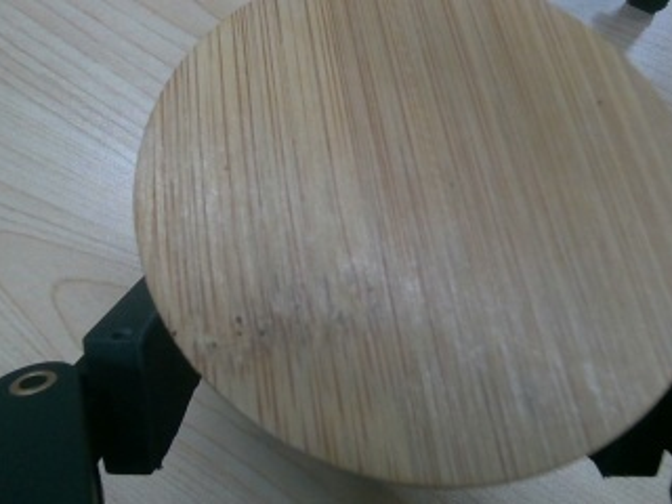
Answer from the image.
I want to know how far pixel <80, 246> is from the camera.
Close to 19.0cm.
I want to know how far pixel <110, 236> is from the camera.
Close to 19.3cm.
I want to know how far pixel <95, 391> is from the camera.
Close to 7.5cm.
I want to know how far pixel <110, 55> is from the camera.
Close to 22.9cm.
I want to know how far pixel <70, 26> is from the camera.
Close to 23.5cm.
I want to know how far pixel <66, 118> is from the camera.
Close to 21.3cm.
